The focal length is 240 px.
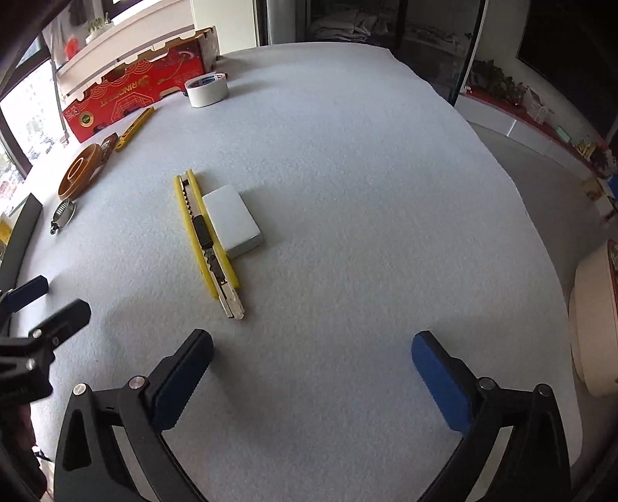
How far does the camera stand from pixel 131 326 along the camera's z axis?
0.391 feet

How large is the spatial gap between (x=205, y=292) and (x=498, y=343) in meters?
0.194

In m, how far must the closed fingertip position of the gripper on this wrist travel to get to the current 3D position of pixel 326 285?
0.026

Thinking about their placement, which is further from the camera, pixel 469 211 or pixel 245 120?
pixel 245 120

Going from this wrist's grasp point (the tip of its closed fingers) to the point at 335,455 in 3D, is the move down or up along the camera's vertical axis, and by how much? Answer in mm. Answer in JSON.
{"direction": "down", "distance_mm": 62}

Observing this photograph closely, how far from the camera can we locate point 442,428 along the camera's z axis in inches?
3.82

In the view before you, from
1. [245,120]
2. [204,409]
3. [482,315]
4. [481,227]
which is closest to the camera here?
[204,409]

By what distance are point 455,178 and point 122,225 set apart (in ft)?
0.982

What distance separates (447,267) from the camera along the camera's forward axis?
0.142 meters

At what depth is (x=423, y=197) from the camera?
0.552 feet

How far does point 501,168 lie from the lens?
201mm

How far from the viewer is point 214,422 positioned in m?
0.099

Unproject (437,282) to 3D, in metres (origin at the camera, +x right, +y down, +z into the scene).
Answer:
(0.080, 0.012, 0.137)

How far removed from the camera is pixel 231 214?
145 millimetres

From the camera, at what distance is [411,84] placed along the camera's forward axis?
28.5 cm

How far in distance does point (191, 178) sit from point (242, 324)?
12.0 centimetres

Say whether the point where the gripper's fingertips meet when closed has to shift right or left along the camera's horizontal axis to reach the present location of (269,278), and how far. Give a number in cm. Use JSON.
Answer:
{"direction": "left", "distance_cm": 2.6}

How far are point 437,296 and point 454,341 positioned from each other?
3.0 centimetres

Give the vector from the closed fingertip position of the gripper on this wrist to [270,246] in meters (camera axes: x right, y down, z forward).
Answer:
(-0.027, -0.048, 0.017)

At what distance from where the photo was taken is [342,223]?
155 mm

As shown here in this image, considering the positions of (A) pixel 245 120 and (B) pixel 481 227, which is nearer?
(B) pixel 481 227

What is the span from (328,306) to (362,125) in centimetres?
18.8

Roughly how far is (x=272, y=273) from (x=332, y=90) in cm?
26.2

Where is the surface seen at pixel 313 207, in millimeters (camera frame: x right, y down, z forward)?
(1, -39, 160)

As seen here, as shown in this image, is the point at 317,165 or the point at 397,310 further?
the point at 317,165

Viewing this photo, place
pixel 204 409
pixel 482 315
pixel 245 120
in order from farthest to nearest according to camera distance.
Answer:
pixel 245 120 > pixel 482 315 > pixel 204 409

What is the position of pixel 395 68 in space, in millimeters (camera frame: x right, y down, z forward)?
(161, -375, 321)
